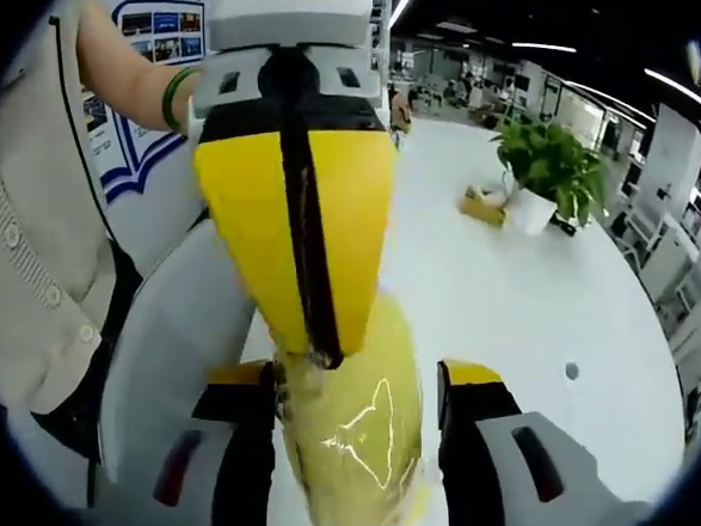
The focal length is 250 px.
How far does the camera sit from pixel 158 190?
1302mm

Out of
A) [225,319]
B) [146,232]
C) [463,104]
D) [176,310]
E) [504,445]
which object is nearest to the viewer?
[504,445]

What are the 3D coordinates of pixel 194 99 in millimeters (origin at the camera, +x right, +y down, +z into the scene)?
(-56, -57, 62)

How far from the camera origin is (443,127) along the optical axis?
4.482 feet

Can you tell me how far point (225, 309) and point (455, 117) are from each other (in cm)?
583.7

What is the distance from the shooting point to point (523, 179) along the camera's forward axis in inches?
20.05

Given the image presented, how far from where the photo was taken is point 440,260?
52.2cm

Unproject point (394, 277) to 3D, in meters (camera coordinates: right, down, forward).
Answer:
(0.086, 0.029, 0.487)

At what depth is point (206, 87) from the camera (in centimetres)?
6.6

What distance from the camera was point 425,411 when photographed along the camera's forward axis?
30.5cm

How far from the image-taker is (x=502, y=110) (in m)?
4.179

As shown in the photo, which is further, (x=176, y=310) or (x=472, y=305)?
(x=472, y=305)

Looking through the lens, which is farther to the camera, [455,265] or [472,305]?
[455,265]

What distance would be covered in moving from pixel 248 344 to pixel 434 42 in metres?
6.538

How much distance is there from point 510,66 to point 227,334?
6599 mm

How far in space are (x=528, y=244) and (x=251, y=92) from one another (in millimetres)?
714

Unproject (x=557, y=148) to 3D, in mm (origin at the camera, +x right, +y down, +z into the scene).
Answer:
(488, -264, 398)

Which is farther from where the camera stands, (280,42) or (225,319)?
(225,319)

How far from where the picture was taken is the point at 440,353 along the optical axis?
372 mm

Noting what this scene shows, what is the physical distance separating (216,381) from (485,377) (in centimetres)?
10.7

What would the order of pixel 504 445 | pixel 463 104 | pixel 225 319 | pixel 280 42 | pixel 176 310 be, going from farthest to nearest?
pixel 463 104, pixel 225 319, pixel 176 310, pixel 280 42, pixel 504 445

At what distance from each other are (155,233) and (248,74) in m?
1.826

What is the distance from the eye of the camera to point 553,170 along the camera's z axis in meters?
0.426
